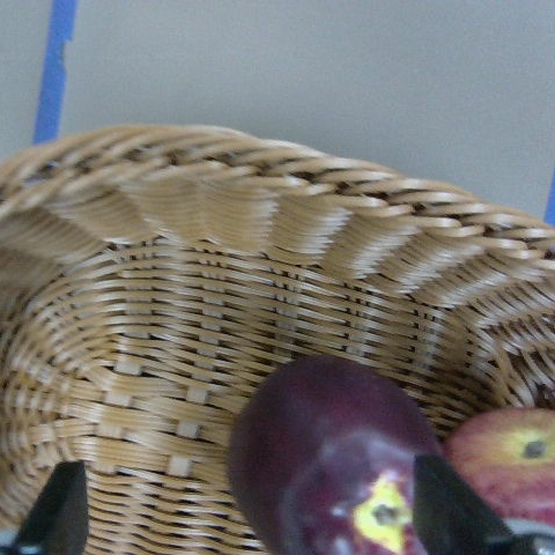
If this photo were flipped top-to-bottom, on which side would the basket at column 90, row 301 appear, left or right?
left
Turn this picture through a half turn: is the basket at column 90, row 301 then on the right or left of it?
right
